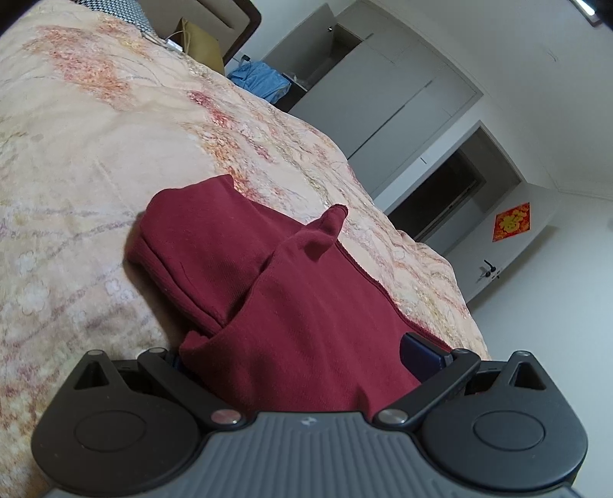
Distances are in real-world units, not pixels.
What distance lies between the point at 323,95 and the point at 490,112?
1.805 metres

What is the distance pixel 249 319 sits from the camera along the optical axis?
12.6 cm

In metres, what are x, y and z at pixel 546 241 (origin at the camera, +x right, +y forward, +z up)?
(2.301, 2.059, 0.234)

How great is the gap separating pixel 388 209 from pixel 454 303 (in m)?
2.057

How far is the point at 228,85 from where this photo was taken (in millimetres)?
852

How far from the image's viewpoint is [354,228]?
58.8 cm

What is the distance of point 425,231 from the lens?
13.691 ft

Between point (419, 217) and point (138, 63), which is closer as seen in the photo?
point (138, 63)

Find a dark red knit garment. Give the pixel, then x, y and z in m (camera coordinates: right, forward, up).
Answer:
(268, 291), at (-0.020, 0.135, -0.013)

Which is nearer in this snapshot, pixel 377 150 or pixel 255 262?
pixel 255 262

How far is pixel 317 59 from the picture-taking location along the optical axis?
2.796 meters

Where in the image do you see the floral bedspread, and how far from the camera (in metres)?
(96, 134), 0.138 metres

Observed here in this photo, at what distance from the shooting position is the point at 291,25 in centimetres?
199.2

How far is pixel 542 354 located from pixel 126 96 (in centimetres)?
229.0

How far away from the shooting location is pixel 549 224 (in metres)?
2.160

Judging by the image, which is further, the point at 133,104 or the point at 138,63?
the point at 138,63

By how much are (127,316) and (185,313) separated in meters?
0.028

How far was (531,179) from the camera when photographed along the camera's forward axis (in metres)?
2.335

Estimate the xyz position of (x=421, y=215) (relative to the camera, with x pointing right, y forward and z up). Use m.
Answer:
(1.733, 4.187, 0.783)
